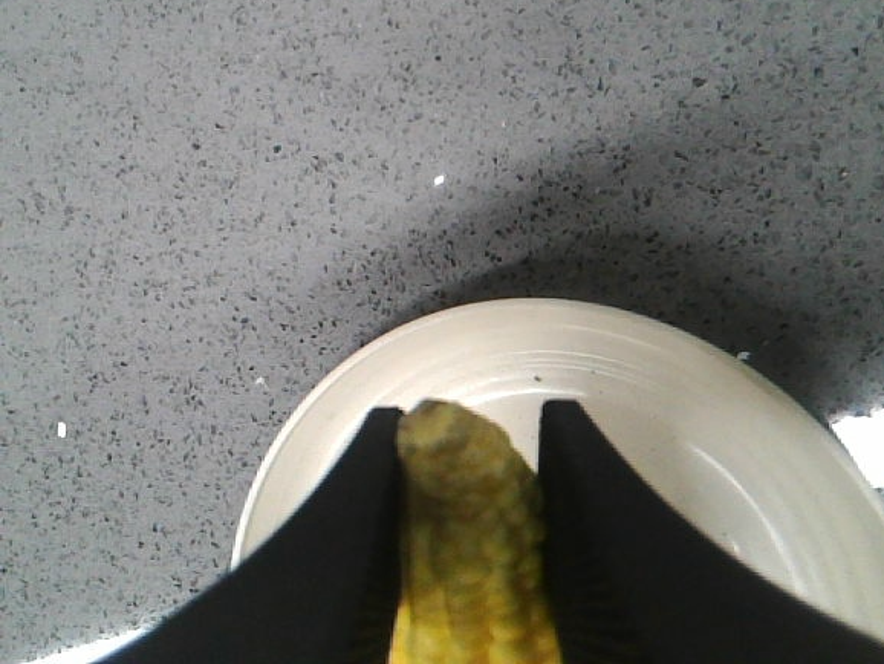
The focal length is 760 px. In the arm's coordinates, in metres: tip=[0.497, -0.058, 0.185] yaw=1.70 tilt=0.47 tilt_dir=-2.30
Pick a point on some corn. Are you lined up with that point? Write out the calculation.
Corn: at (474, 603)
Where the gripper would land: (474, 454)
Offset right in the image ≈ 0.006 m
Offset up in the image ≈ -0.013 m
Image right, in the arm's axes = (cos(yaw), sin(yaw)) = (cos(1.70), sin(1.70)) = (-0.129, 0.992)
Image up, in the arm's axes = (-sin(yaw), cos(yaw)) = (-0.992, -0.129)
Move = offset right * image right + offset up * image up = 0.006 * (-0.129, 0.992) + (-0.013) * (-0.992, -0.129) = (0.012, 0.008) m
New position = tip + move = (0.497, -0.058) + (0.012, 0.008) = (0.509, -0.050) m
Length of the move = sqrt(0.012^2 + 0.008^2) = 0.014 m
Lined up (within 0.02 m)? 0.014 < 0.02, so yes
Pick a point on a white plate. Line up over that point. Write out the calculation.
White plate: at (715, 438)
Where the gripper would land: (474, 454)
Offset right in the image ≈ 0.037 m
Offset up in the image ≈ -0.019 m (measured parallel to the ground, though from here the point appears above the landing spot)
Image right, in the arm's axes = (cos(yaw), sin(yaw)) = (cos(1.70), sin(1.70)) = (-0.129, 0.992)
Image up, in the arm's axes = (-sin(yaw), cos(yaw)) = (-0.992, -0.129)
Move = offset right * image right + offset up * image up = 0.037 * (-0.129, 0.992) + (-0.019) * (-0.992, -0.129) = (0.014, 0.039) m
New position = tip + move = (0.497, -0.058) + (0.014, 0.039) = (0.511, -0.019) m
Length of the move = sqrt(0.014^2 + 0.039^2) = 0.041 m
Lined up before the move (within 0.02 m)? 0.041 >= 0.02, so no
